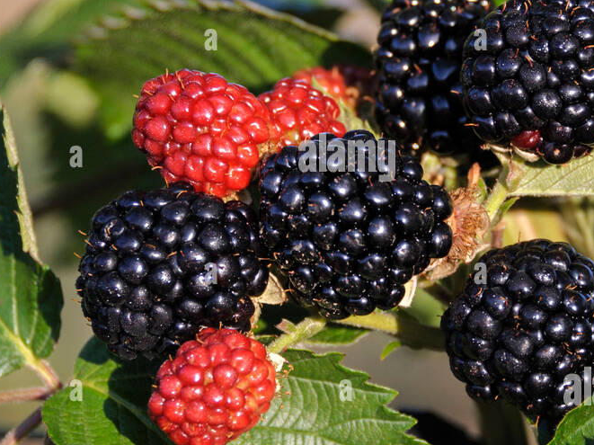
open gripper how much for the blackberry plant stem seen at (x=399, y=328), in centimeters?
0.3 centimetres
need width of the ripe black blackberry seen at (x=167, y=270)
A) 1.2 centimetres
B) 3.9 centimetres
C) 2.2 centimetres
C
How far does the blackberry plant stem seen at (x=399, y=328) lie from the point of view of this shot?
A) 9.6 centimetres
B) 18.4 centimetres
B
Estimate how far from the lens the ripe black blackberry seen at (x=167, y=270) is.
A) 33.6 centimetres
B) 16.9 centimetres
C) 67.0 centimetres
D) 133.4 centimetres
B
